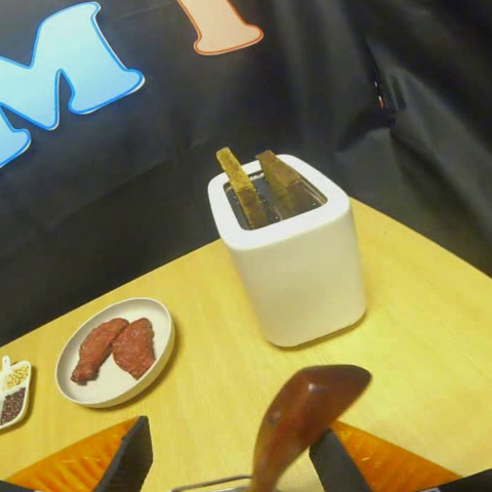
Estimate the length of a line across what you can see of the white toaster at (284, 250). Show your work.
Real size ~ 11.3 cm
Edges: (235, 267), (355, 227)
Apparent size = sqrt((355 - 235)**2 + (267 - 227)**2) = 126 px
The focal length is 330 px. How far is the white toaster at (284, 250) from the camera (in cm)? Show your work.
Distance = focal length * real size / apparent size = 330 * 11.3 / 126 = 29.6 cm
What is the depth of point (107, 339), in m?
0.479
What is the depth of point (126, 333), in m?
0.468
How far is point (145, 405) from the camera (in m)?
0.369
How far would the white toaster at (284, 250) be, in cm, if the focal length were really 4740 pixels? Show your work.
Distance = focal length * real size / apparent size = 4740 * 11.3 / 126 = 425.1 cm
